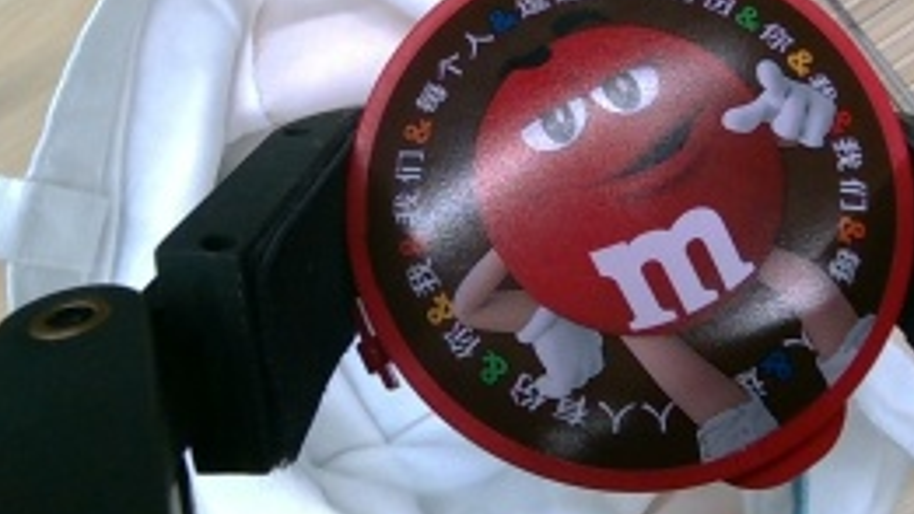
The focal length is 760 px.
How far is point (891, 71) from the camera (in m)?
0.299
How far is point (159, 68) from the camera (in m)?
0.259
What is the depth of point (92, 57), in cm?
23.1
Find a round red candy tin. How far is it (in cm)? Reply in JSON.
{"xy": [632, 215], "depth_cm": 8.6}
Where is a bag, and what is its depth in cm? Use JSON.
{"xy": [264, 19], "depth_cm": 29.5}
